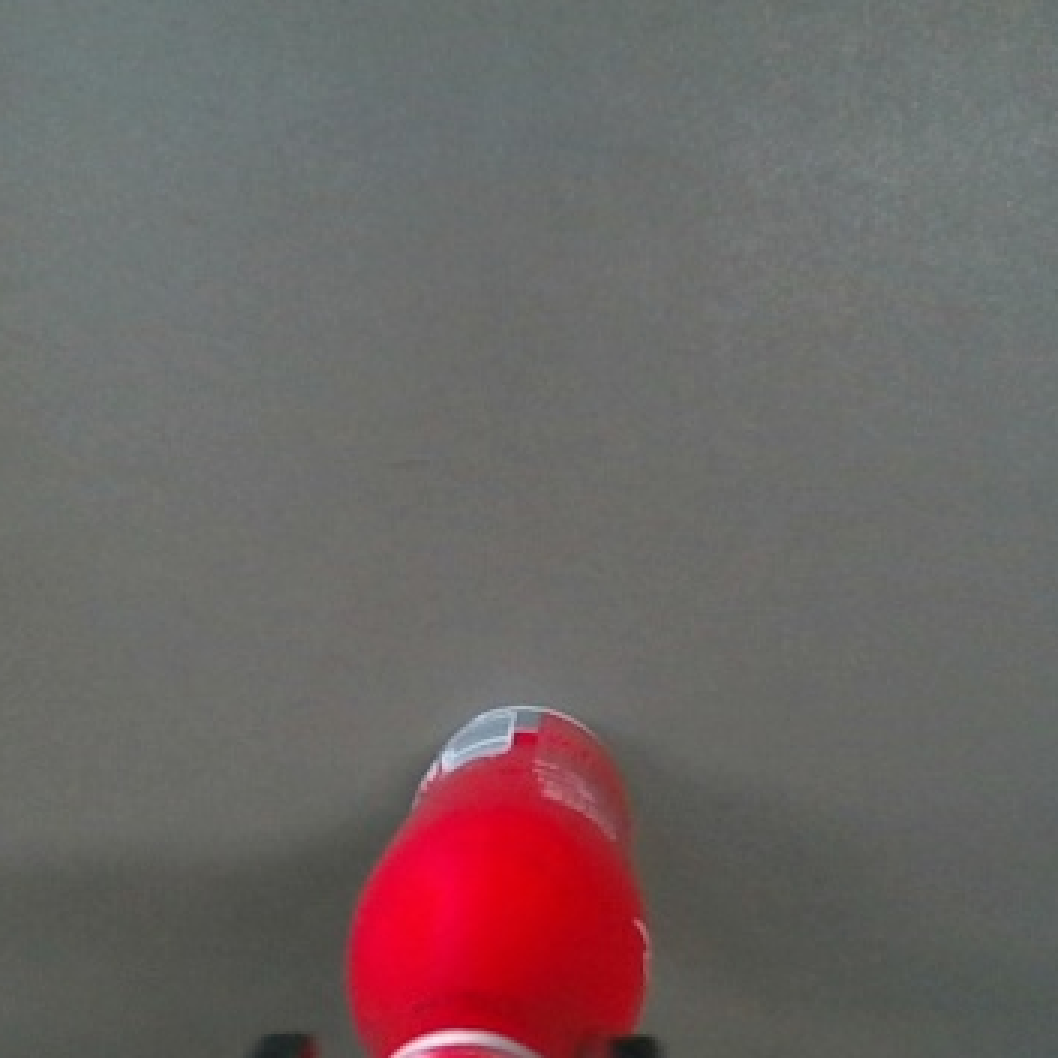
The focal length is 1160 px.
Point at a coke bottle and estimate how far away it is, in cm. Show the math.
Location: (497, 939)
Edges: (354, 1013), (624, 1031)
Size in pixels = √((624 − 354)² + (1031 − 1013)²) = 271 px
Real size ≈ 3.8 cm
Distance = focal length × real size / size in pixels = 1160 × 3.8 / 271 = 16.3 cm
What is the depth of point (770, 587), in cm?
29.7
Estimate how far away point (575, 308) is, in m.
0.287
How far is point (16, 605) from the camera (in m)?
0.301
